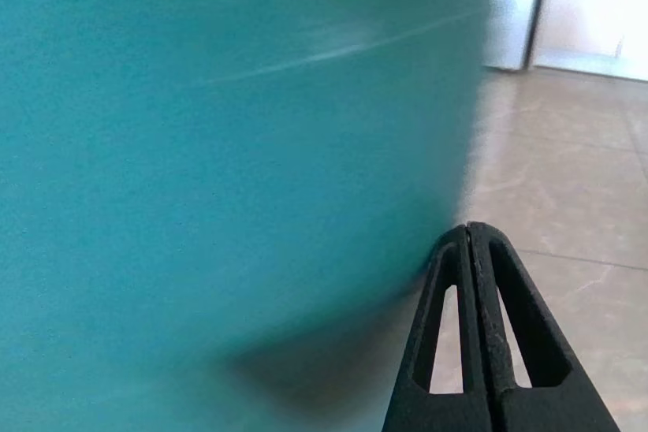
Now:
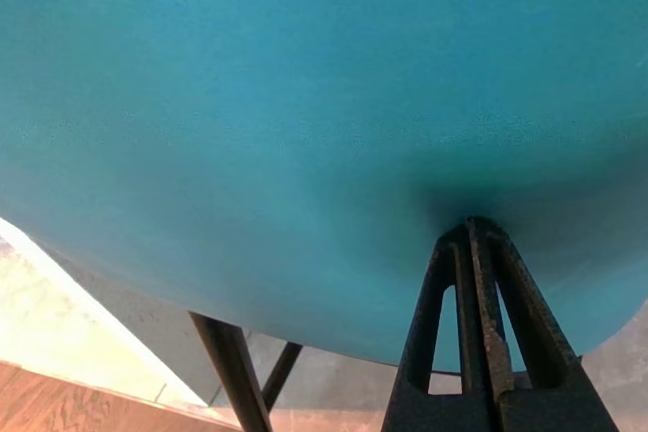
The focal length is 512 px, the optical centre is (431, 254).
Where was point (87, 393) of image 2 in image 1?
out of view
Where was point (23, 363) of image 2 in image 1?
out of view
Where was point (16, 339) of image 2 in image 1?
out of view
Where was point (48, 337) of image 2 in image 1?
out of view
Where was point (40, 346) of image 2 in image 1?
out of view
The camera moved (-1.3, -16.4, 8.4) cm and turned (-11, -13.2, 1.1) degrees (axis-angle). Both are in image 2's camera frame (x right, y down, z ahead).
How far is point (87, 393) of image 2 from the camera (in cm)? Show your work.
In image 1: out of view, so can't triangulate
Depth: about 88.4 cm
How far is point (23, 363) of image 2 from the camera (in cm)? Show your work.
In image 1: out of view, so can't triangulate
Depth: about 93.5 cm
